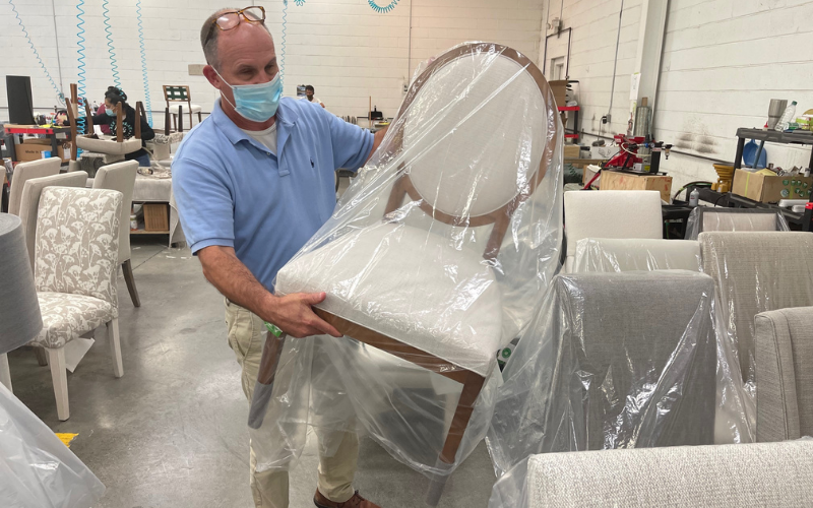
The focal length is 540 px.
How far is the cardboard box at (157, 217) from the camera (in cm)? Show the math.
Edges: (156, 202), (156, 232)
Physical size ≈ 25.9 cm
Size in pixels = 232 - 202 = 30 px
Depth = focal length × physical size / size in pixels = 540 × 25.9 / 30 = 466.2 cm
